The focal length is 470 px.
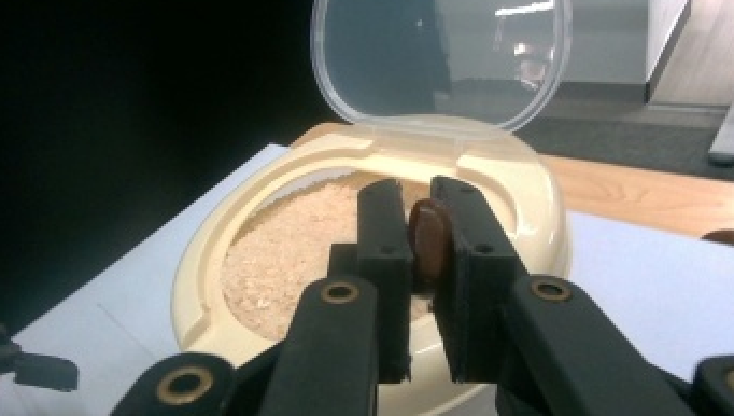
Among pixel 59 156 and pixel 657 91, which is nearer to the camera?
pixel 59 156

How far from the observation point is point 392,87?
0.273 m

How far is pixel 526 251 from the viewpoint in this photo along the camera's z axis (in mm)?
188

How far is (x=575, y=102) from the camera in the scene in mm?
1854

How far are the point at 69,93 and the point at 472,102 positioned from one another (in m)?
1.056

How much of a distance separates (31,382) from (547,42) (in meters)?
0.388

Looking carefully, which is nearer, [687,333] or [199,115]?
[687,333]

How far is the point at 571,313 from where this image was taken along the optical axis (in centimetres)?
6.5

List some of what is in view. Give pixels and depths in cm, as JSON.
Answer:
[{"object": "container", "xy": [526, 192], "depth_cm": 21.1}, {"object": "spoon handle", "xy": [429, 238], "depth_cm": 9.2}]

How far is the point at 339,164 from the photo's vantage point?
289 mm

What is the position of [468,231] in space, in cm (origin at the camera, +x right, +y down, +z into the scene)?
(1.9, 0.4, 8.6)

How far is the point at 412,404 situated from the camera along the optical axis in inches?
6.51

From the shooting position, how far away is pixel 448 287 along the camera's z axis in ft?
0.280

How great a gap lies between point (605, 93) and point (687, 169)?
0.482 m

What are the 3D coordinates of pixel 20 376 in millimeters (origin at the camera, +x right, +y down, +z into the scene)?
(-237, 115, 326)

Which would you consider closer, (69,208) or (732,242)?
(732,242)

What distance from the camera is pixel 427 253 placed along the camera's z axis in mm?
91

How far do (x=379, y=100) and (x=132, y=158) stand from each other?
3.389ft
